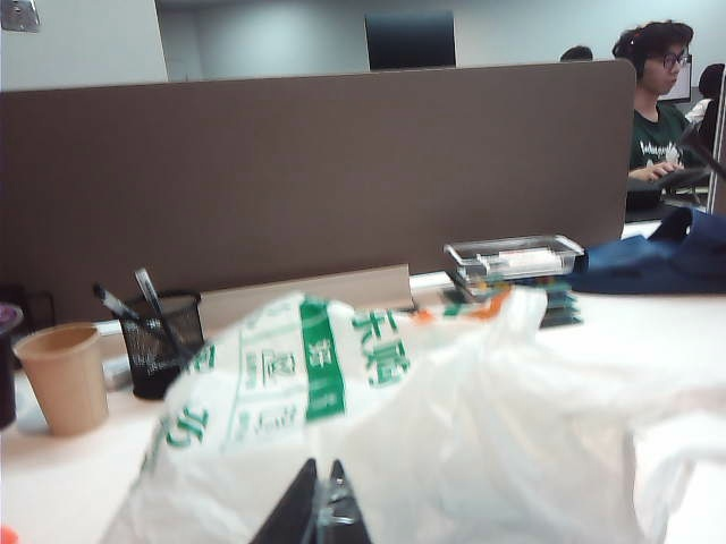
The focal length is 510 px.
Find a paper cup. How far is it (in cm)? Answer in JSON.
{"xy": [59, 357], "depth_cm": 46.7}
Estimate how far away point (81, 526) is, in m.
0.38
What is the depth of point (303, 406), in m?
0.28
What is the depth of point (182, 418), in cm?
28.7
